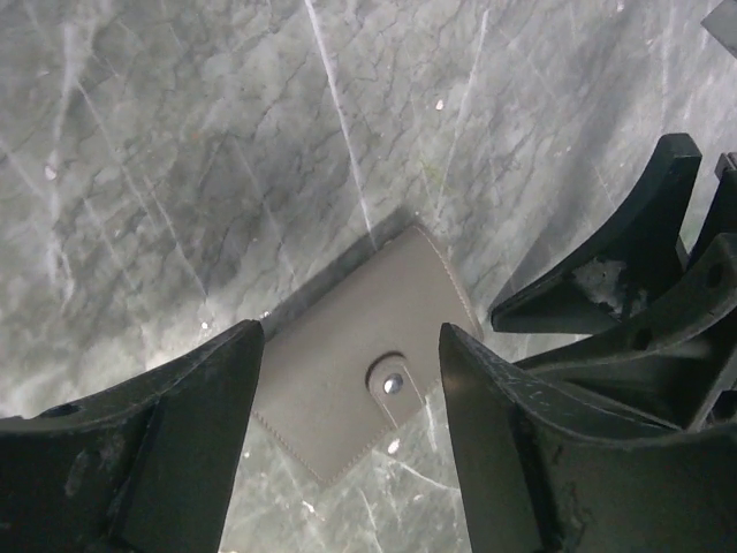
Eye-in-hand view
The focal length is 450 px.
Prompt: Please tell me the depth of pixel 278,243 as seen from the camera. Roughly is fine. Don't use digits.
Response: eighteen centimetres

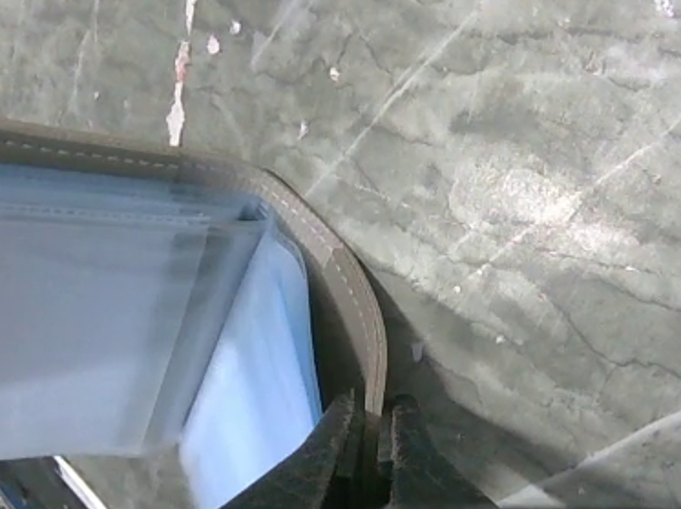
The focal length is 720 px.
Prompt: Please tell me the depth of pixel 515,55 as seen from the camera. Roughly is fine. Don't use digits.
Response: twelve centimetres

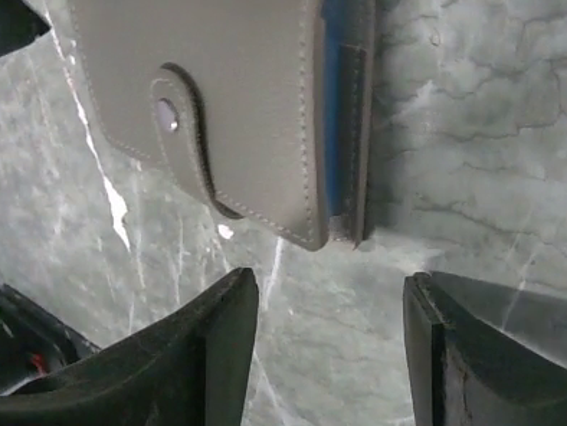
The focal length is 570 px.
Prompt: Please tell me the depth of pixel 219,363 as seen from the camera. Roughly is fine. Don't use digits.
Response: eleven centimetres

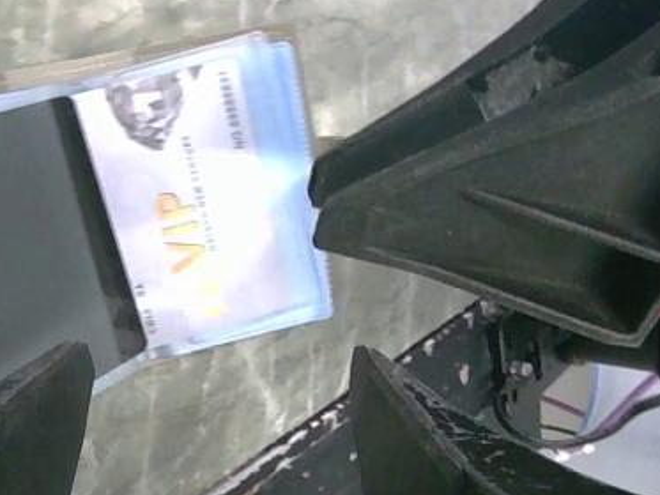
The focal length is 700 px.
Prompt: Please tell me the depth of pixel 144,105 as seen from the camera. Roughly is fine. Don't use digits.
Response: twenty-one centimetres

